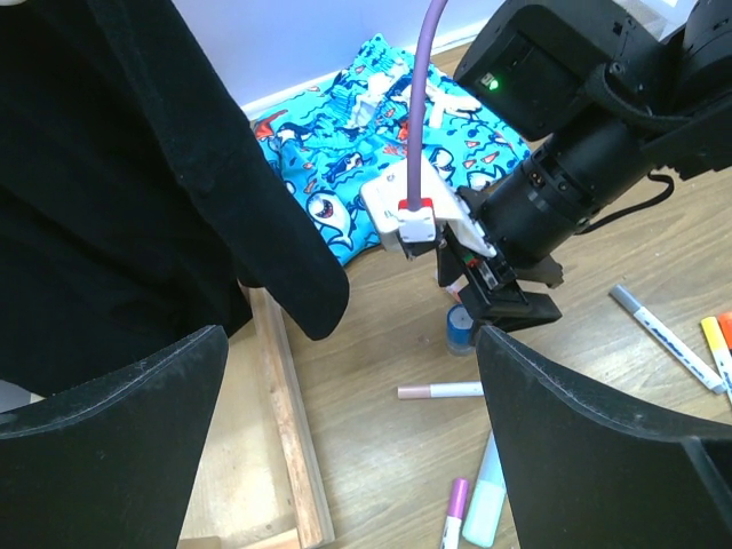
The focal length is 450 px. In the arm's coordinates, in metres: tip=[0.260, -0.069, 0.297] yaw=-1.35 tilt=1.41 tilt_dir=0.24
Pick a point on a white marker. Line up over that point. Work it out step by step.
White marker: pixel (684, 355)
Spot straight below the gripper: (403, 465)
Error right in the image ≈ 0.255 m
Error up in the image ≈ 0.083 m
Image right, in the arm's axes = (cos(yaw), sin(yaw)) = (cos(-1.35), sin(-1.35)) = (0.219, -0.976)
Image up, in the arm's axes = (-sin(yaw), cos(yaw)) = (0.976, 0.219)
Move = error right * image right + error up * image up = 0.255 * (0.219, -0.976) + 0.083 * (0.976, 0.219) = (0.137, -0.231) m
Goal = tip + move = (0.260, -0.069) + (0.137, -0.231) = (0.397, -0.300) m
Distance to move = sqrt(0.137^2 + (-0.231)^2) = 0.269 m
Already lined up (within 0.02 m)? 0.269 >= 0.02, so no
